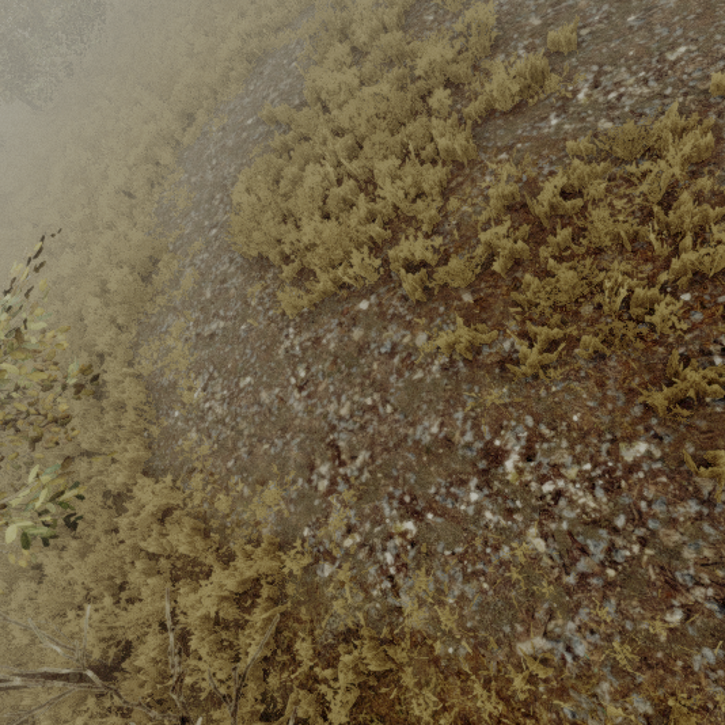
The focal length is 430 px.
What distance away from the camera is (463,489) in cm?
450

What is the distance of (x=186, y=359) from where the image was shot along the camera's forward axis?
7576 millimetres

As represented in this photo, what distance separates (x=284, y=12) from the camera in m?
11.4

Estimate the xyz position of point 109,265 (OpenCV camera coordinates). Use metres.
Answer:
(-5.97, -2.29, 9.85)

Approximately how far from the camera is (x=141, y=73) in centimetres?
1563

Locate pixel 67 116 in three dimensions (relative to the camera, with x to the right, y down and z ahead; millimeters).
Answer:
(-12606, -10512, 17606)

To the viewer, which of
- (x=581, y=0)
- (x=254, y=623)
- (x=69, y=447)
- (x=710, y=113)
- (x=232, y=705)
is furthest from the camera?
(x=69, y=447)

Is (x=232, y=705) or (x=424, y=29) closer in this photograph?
(x=232, y=705)

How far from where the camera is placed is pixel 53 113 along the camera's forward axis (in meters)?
19.0

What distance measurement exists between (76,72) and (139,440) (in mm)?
22162

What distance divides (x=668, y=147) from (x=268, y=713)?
723 cm

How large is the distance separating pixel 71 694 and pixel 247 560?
258 cm

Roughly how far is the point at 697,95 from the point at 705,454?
13.6 ft

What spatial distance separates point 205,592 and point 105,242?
908 centimetres

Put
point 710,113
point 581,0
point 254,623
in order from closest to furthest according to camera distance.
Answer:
1. point 254,623
2. point 710,113
3. point 581,0

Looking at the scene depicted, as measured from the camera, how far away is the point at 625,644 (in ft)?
11.3

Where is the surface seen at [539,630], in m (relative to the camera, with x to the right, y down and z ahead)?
(1.47, 2.23, 3.76)

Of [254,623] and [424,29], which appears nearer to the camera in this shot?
[254,623]

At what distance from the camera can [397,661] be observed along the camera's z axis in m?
4.07

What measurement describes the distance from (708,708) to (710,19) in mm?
7155

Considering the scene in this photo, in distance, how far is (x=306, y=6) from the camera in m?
11.4

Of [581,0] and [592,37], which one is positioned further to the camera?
[581,0]

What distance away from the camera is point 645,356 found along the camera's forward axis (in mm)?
4243
